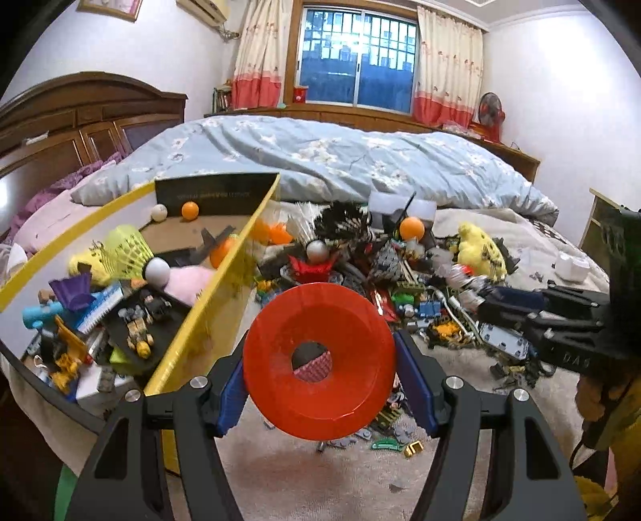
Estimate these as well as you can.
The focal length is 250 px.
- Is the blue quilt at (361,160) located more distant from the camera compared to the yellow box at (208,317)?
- yep
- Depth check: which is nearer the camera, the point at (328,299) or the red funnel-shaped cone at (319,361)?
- the point at (328,299)
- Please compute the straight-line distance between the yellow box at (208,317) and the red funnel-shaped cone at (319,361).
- 8.9 cm
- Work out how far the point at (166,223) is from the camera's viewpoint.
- 45.7 cm
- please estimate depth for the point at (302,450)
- 14.0 cm
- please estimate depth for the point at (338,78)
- 218.1 cm
